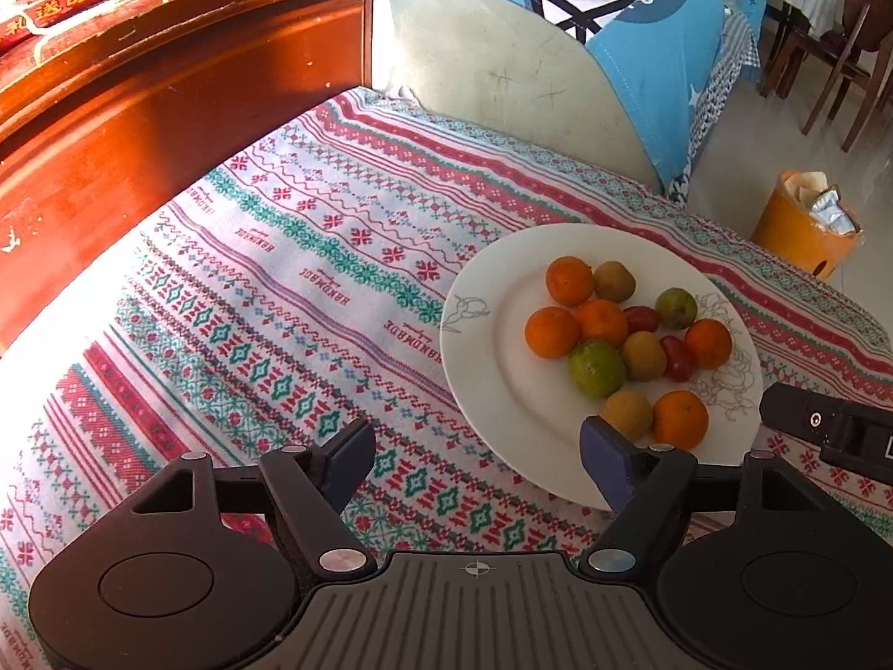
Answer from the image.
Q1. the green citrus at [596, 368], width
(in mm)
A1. ~29 millimetres

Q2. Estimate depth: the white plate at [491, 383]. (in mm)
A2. ~235 millimetres

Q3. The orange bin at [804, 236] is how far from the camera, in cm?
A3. ~60.5 centimetres

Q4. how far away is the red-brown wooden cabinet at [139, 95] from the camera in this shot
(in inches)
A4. ~8.6 inches

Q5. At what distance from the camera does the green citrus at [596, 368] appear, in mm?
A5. ~226 millimetres

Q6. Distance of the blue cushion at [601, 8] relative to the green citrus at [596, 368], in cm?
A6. ~27.0 centimetres

